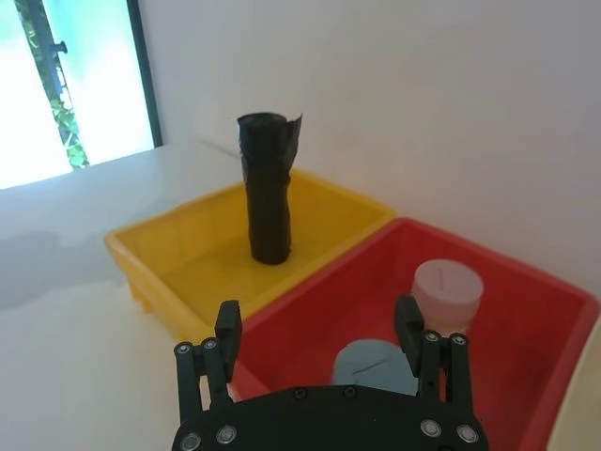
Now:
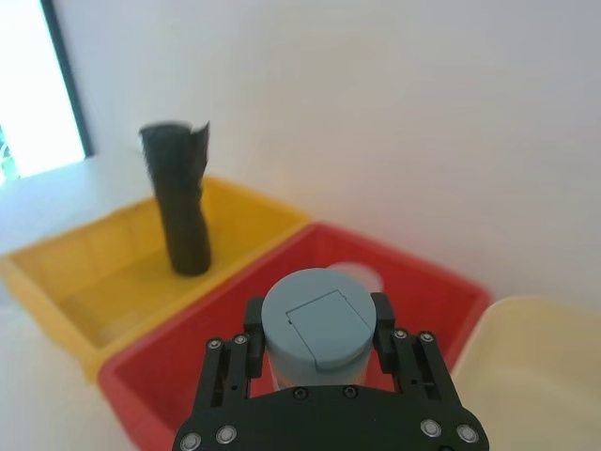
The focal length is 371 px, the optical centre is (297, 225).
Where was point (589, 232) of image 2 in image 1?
out of view
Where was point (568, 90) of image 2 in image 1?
out of view
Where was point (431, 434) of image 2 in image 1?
on the gripper
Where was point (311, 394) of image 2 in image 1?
on the gripper
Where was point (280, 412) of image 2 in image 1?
on the gripper
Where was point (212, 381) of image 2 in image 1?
on the gripper
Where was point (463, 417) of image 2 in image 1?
on the gripper
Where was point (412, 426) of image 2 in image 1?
on the gripper
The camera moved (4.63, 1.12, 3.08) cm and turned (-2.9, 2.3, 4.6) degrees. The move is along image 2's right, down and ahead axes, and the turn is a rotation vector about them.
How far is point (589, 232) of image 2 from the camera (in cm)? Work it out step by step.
Same point in image 1: out of view, so can't triangulate
Estimated depth ≈ 31.7 cm
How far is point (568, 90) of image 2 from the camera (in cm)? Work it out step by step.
Same point in image 1: out of view, so can't triangulate
Estimated depth ≈ 28.3 cm
